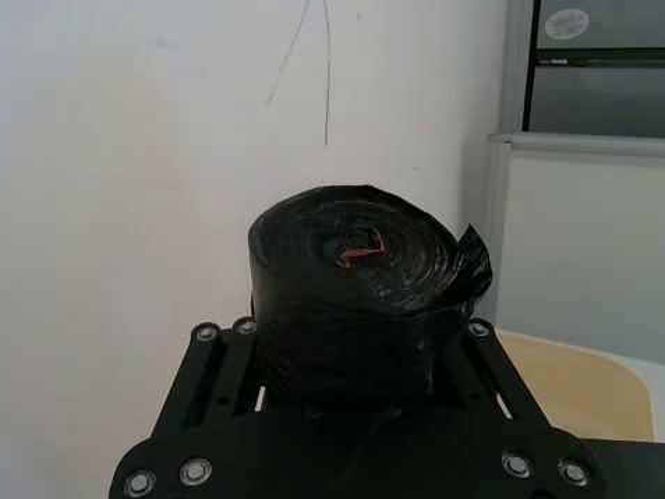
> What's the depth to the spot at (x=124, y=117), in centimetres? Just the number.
23
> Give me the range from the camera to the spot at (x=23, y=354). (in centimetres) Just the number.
20
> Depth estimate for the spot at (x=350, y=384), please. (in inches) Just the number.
5
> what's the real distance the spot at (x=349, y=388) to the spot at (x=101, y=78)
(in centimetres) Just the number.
16
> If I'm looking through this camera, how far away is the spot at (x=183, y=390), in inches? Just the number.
5
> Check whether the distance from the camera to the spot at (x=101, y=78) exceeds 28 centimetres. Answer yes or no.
no
